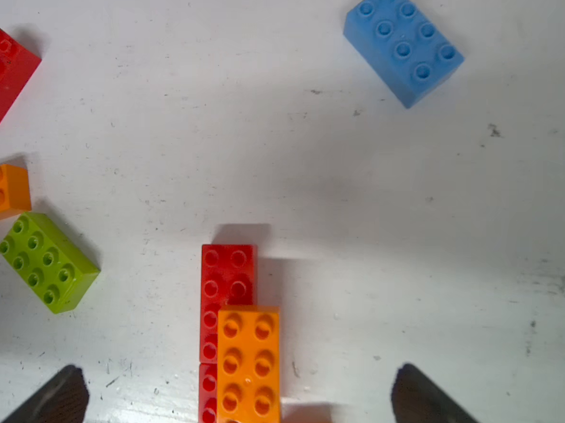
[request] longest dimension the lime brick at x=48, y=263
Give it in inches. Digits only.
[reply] 2.6
